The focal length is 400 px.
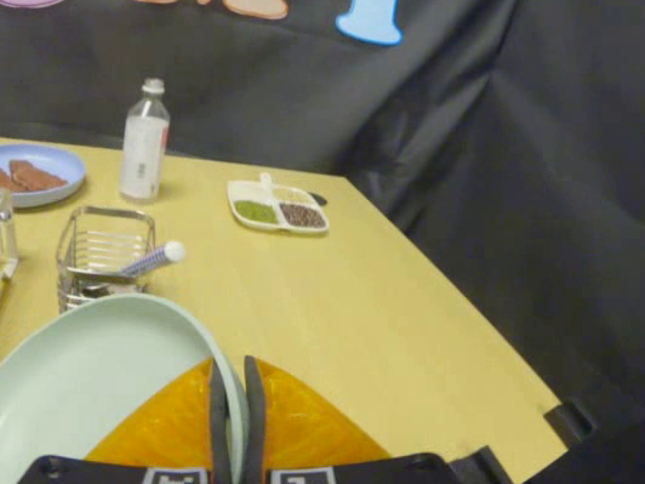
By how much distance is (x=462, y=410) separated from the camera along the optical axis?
38.5cm

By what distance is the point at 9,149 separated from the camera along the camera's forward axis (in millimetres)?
511

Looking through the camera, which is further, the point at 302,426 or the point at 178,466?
the point at 302,426

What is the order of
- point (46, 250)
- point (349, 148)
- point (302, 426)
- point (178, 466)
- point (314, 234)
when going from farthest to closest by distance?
point (349, 148)
point (314, 234)
point (46, 250)
point (302, 426)
point (178, 466)

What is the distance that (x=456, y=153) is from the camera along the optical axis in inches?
41.35

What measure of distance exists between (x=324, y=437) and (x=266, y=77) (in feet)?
2.80

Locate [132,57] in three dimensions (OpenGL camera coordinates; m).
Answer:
(-0.380, 0.440, -0.671)

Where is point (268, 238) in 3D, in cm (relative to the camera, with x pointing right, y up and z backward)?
(-8.3, 0.6, -61.2)

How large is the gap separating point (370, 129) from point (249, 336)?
73.4 cm

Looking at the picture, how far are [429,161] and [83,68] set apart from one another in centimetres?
89.2

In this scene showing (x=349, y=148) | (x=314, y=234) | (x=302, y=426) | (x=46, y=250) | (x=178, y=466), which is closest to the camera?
(x=178, y=466)

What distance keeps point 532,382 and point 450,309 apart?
0.19 meters

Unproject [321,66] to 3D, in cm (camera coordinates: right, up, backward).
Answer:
(1.4, 45.1, -82.0)

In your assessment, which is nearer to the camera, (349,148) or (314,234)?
(314,234)

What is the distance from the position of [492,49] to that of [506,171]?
0.39 m

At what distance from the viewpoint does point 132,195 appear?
1.757 ft

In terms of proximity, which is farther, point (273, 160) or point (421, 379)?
point (273, 160)

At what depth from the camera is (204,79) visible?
0.75 meters

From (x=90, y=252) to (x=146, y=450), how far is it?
1.393 ft

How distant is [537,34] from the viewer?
0.83 m

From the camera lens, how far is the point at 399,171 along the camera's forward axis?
1.03 m

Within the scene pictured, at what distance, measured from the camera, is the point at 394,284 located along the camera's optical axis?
599mm

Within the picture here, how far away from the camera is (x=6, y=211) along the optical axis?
0.29m
